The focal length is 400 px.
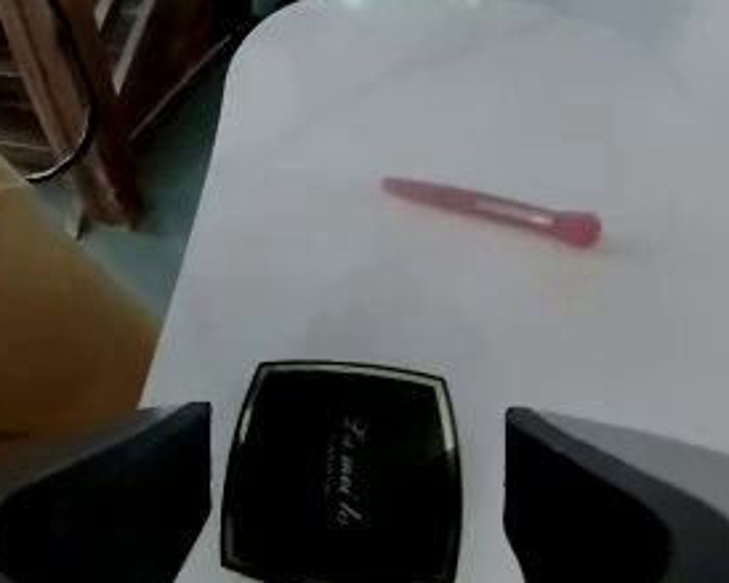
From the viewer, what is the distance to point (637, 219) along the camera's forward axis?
0.712 feet

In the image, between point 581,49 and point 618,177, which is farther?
point 581,49

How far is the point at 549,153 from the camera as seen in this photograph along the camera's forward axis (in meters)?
0.249

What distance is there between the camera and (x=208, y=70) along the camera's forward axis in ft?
5.965

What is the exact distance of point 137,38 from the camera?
1171mm

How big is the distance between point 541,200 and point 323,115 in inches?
5.98

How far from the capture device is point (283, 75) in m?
0.284

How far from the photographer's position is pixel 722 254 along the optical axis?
204 mm

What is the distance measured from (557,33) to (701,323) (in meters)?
0.411

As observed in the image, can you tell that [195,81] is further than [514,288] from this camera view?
Yes

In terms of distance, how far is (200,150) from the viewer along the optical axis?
1.608 metres

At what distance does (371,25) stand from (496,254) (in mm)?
314

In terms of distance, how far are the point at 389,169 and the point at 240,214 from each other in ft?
0.295

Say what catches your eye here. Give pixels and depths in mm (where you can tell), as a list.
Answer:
- black square compact [344, 475]
- pink pen [488, 214]: 212 mm

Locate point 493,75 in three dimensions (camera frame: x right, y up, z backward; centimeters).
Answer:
(11.5, 18.6, -31.4)

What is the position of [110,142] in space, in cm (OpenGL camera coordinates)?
(-78.7, 43.8, -106.0)

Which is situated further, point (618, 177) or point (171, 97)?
point (171, 97)

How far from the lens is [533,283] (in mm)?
189
